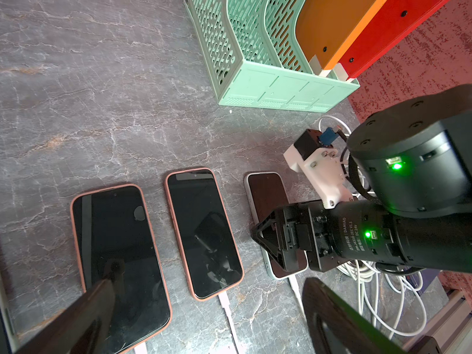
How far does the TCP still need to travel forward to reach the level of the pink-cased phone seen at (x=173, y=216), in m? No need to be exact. 0.14m.
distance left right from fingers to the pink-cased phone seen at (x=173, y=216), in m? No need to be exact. Left 0.04m.
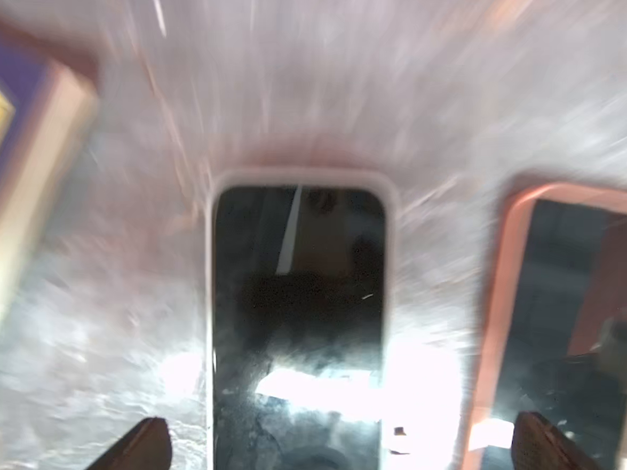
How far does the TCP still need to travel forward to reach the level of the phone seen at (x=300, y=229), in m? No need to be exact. 0.07m.
